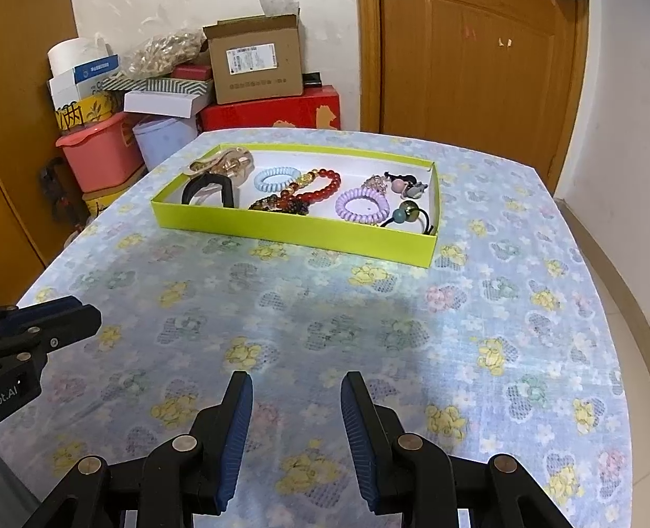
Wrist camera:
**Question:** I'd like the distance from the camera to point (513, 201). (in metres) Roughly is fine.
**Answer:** Depth: 0.35 metres.

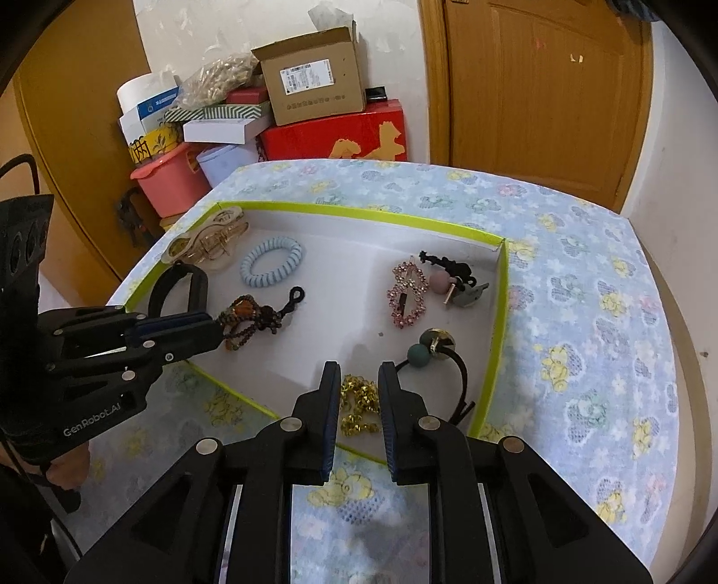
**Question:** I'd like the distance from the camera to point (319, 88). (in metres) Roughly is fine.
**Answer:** Depth: 0.54 metres.

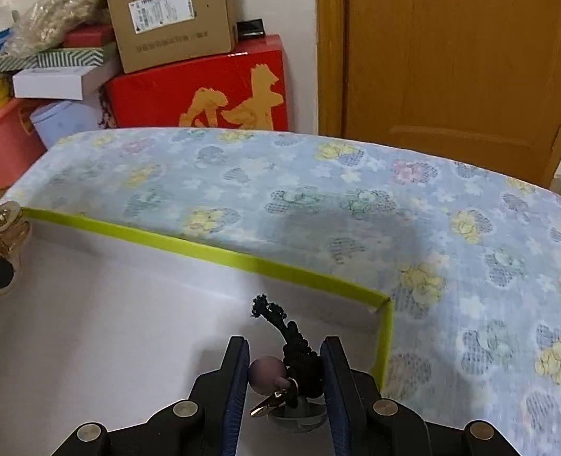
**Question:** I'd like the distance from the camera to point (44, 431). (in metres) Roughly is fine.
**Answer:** Depth: 0.11 metres.

